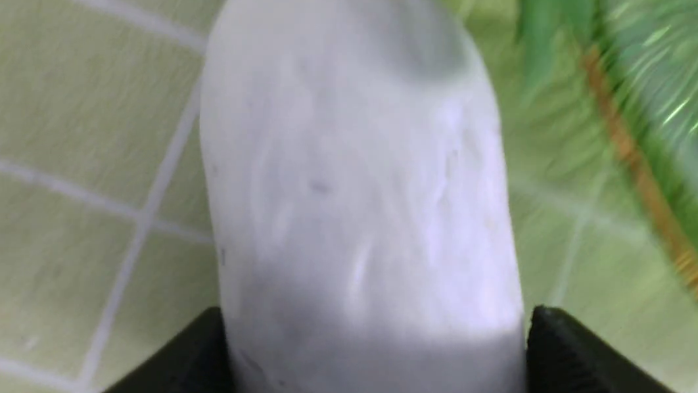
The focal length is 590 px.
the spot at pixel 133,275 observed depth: 0.128 meters.
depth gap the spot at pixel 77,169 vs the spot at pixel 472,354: 0.038 meters.
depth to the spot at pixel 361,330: 0.085 meters.
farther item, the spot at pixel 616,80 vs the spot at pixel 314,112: The spot at pixel 616,80.
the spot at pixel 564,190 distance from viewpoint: 0.148 meters.
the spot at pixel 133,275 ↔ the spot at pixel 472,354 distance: 0.076 meters.
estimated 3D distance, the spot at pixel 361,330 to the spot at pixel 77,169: 0.075 meters.
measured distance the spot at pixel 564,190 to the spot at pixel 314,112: 0.085 meters.
